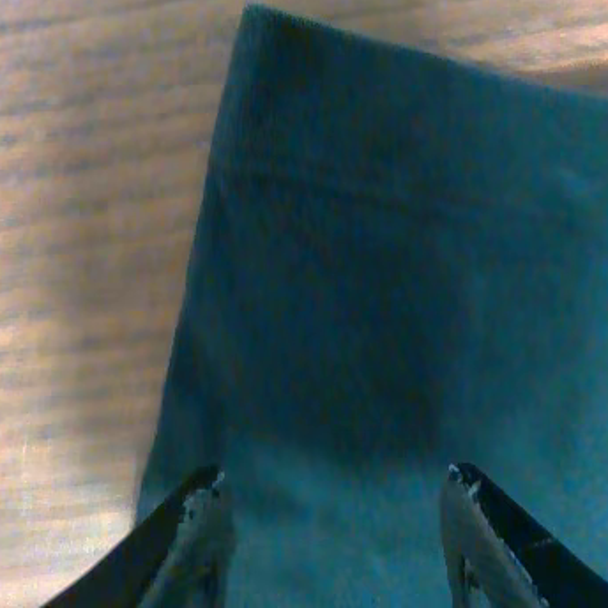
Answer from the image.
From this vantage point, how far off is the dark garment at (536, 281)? roughly 105mm
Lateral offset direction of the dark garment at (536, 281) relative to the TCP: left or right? right
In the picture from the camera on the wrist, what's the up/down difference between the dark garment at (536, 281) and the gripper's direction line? up by 28mm
